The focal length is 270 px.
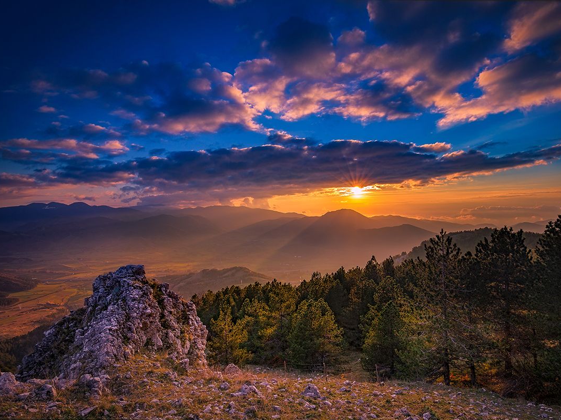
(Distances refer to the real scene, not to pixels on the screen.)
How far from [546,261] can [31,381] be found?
109 ft

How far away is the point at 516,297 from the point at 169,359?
3060 centimetres

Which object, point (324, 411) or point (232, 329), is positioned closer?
point (324, 411)

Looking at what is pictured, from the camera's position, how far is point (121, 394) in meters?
11.5

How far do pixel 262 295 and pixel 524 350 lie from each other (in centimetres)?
4340

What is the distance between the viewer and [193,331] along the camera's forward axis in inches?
828

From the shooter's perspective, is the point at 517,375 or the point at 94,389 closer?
the point at 94,389

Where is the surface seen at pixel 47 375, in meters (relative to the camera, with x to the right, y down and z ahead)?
(-13.04, 9.32, 15.56)

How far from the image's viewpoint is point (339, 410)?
449 inches

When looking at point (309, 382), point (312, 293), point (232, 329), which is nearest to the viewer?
point (309, 382)

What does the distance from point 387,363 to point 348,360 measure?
1157 cm

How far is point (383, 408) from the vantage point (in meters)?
12.4

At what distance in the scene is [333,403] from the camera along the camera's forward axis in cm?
1228

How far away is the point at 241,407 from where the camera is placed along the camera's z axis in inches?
428

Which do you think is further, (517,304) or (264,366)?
(264,366)

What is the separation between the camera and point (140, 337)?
55.2 feet

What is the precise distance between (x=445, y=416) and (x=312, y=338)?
75.9 feet

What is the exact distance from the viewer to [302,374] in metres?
28.7

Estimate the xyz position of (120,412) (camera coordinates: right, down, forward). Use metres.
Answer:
(-5.74, 7.31, 9.91)

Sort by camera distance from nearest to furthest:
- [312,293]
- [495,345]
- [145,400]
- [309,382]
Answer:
[145,400] < [309,382] < [495,345] < [312,293]

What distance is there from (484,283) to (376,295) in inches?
560

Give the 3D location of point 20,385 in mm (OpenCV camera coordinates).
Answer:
(-10186, 6907, 10896)

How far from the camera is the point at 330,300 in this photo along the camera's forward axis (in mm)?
53404
